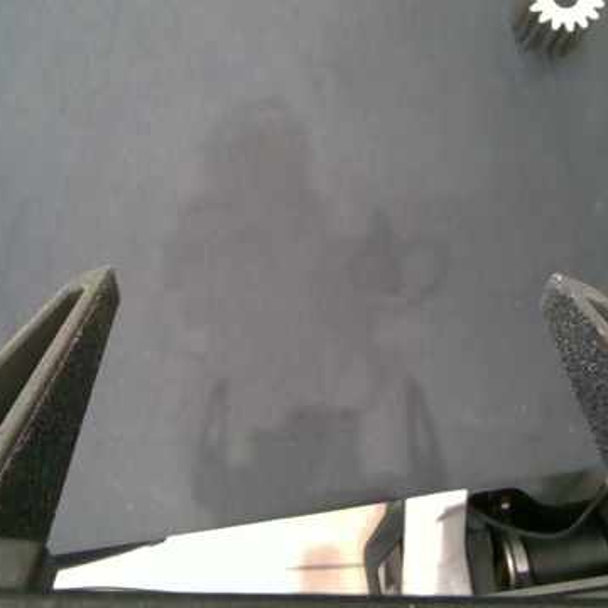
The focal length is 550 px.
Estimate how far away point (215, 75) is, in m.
0.340
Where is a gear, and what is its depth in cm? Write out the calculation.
Position in the image: (539, 31)
Opposite edges: (512, 28), (588, 28)
Apparent size = 588 - 512 = 76 px
True size ≈ 4.2 cm
Depth = focal length · true size / apparent size = 550 · 4.2 / 76 = 30.4 cm
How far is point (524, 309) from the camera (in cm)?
31.1
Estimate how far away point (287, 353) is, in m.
0.312
